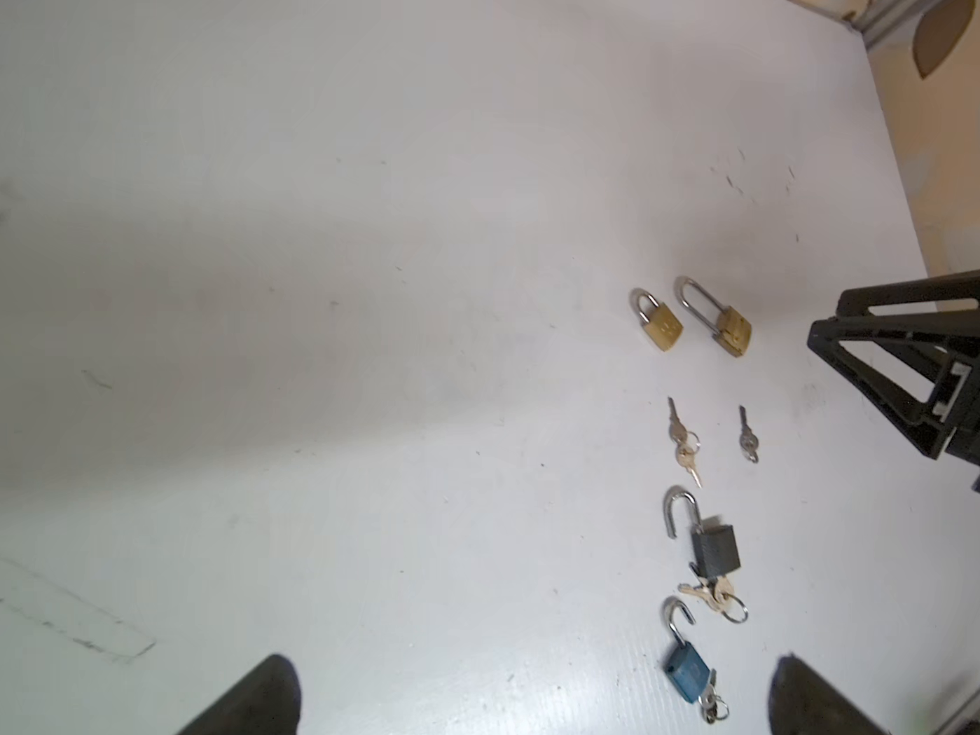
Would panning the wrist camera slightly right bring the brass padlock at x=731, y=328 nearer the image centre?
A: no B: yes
B
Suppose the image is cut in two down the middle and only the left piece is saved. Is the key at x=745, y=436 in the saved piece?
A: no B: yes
A
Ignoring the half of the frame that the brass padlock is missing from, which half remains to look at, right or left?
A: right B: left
A
